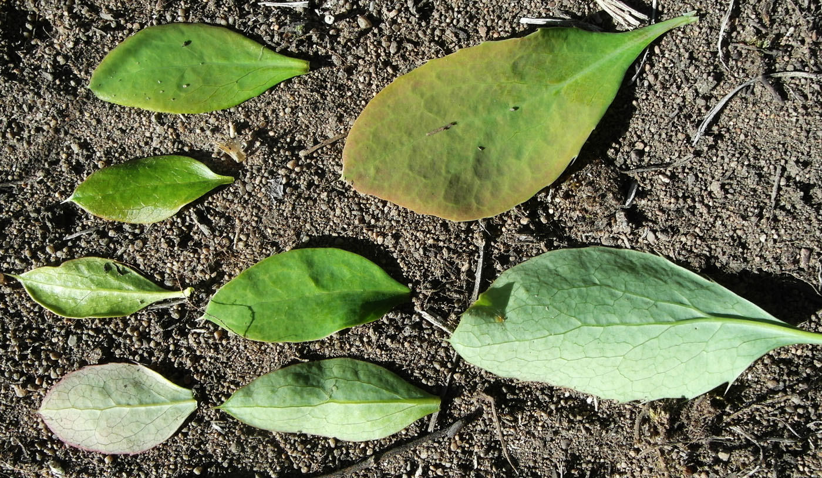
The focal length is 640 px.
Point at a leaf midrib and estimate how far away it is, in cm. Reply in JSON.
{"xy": [125, 406], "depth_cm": 12.4}
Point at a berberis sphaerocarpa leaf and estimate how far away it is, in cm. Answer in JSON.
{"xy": [491, 119], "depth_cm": 11.4}
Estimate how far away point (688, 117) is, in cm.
11.7
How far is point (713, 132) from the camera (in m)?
0.116
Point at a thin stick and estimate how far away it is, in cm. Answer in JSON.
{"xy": [478, 273], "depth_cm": 12.2}
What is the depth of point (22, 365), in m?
0.127
